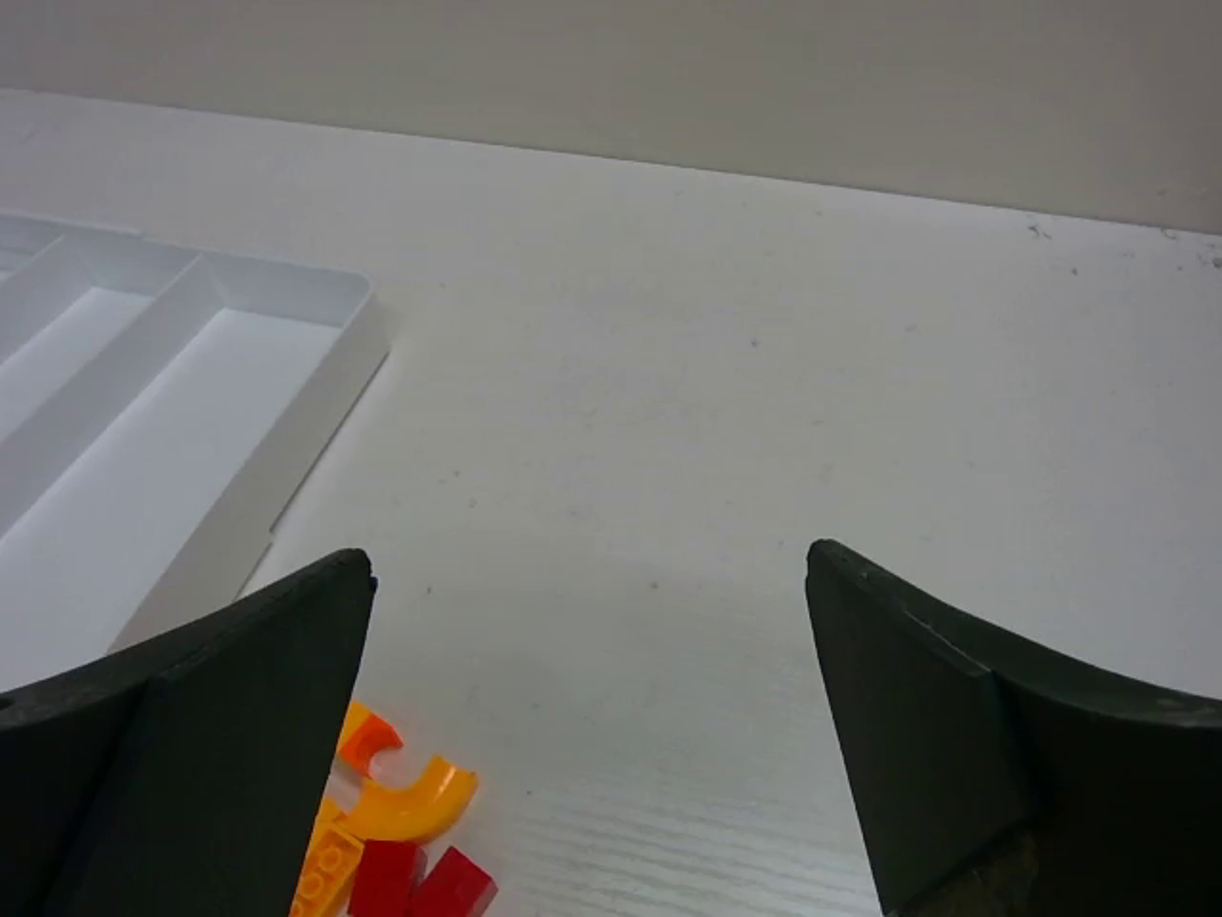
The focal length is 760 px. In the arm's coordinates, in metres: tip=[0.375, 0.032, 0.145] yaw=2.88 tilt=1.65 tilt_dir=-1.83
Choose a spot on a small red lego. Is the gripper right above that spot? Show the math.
Small red lego: at (392, 864)
Where the gripper would land: (598, 798)
Error right in the image ≈ -0.058 m
Error up in the image ≈ -0.023 m
Image right, in the arm's axes = (cos(yaw), sin(yaw)) = (cos(2.88), sin(2.88)) = (-0.966, 0.259)
Image up, in the arm's axes = (-sin(yaw), cos(yaw)) = (-0.259, -0.966)
Move = error right × image right + error up × image up = -0.058 × (-0.966, 0.259) + (-0.023) × (-0.259, -0.966) = (0.062, 0.007) m
Target = tip + move = (0.375, 0.032) + (0.062, 0.007) = (0.437, 0.039) m
Distance to move = √(0.062² + 0.007²) = 0.062 m
Lined up (within 0.02 m)? 0.062 ≥ 0.02, so no
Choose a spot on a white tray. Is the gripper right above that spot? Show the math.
White tray: at (180, 383)
Where the gripper would land: (598, 798)
Error right in the image ≈ -0.203 m
Error up in the image ≈ 0.189 m
Image right, in the arm's axes = (cos(yaw), sin(yaw)) = (cos(2.88), sin(2.88)) = (-0.966, 0.259)
Image up, in the arm's axes = (-sin(yaw), cos(yaw)) = (-0.259, -0.966)
Move = error right × image right + error up × image up = -0.203 × (-0.966, 0.259) + 0.189 × (-0.259, -0.966) = (0.147, -0.235) m
Target = tip + move = (0.375, 0.032) + (0.147, -0.235) = (0.522, -0.203) m
Distance to move = √(0.147² + (-0.235)²) = 0.277 m
Lined up (within 0.02 m)? 0.277 ≥ 0.02, so no
